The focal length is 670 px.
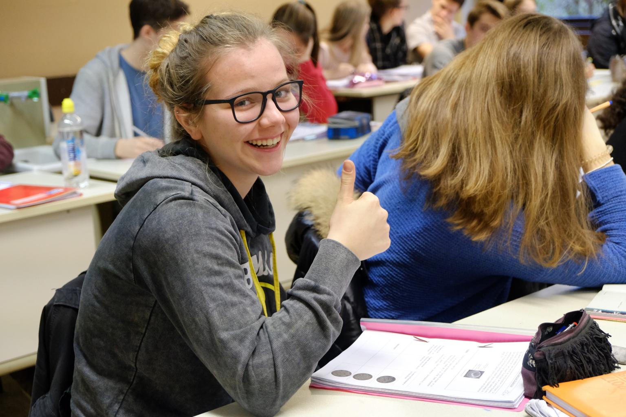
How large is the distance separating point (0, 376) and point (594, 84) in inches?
148

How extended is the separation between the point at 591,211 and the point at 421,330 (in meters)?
0.54

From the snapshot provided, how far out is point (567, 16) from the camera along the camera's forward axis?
7531mm

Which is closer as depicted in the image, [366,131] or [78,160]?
[78,160]

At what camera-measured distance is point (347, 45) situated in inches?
212

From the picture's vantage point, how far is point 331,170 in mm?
1485

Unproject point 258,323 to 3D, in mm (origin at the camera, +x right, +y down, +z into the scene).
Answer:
(-74, 156, 910)

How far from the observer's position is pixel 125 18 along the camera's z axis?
5074 mm

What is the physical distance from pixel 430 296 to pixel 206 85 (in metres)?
0.73

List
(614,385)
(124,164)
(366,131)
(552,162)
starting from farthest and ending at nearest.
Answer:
(366,131) → (124,164) → (552,162) → (614,385)

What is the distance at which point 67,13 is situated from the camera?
4738 millimetres

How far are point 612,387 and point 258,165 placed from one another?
605 mm

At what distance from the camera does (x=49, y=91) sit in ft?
14.9

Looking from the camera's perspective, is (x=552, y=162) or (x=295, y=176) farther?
(x=295, y=176)

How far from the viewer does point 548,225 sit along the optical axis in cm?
129

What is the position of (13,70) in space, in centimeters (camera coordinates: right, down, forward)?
(-199, -92, 446)

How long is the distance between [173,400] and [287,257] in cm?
186

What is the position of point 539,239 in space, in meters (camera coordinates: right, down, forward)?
(0.44, 0.06, 1.29)

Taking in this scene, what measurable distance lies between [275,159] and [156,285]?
0.29 m

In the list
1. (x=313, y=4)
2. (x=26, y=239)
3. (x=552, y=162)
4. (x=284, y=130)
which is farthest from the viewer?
(x=313, y=4)

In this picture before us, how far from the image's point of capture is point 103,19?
494 centimetres

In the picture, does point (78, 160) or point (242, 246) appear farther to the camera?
point (78, 160)

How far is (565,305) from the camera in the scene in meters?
1.32
